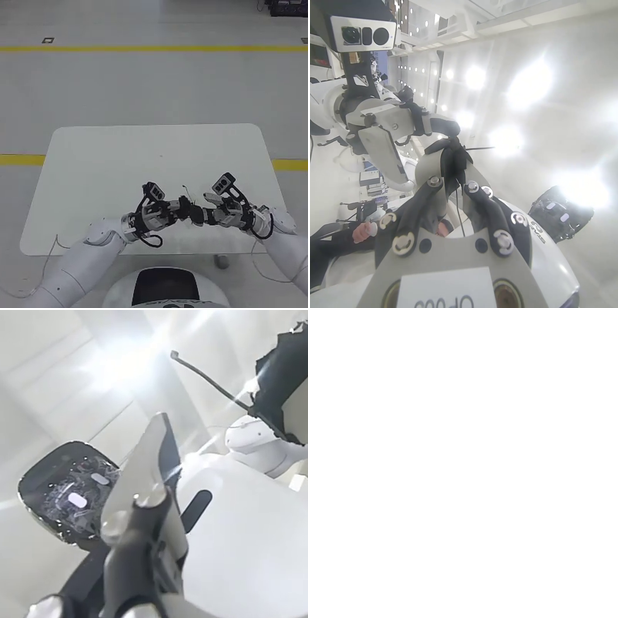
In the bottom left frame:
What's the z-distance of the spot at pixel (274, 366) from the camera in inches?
4.9 in.

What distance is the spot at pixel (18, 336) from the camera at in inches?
161.7 in.

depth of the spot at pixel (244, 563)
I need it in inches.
14.6 in.

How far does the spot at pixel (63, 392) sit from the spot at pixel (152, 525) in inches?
184.7 in.

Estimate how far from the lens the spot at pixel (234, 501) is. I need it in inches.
16.7 in.

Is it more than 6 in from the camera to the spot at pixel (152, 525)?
No.

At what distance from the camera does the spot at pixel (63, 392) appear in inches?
179.2 in.

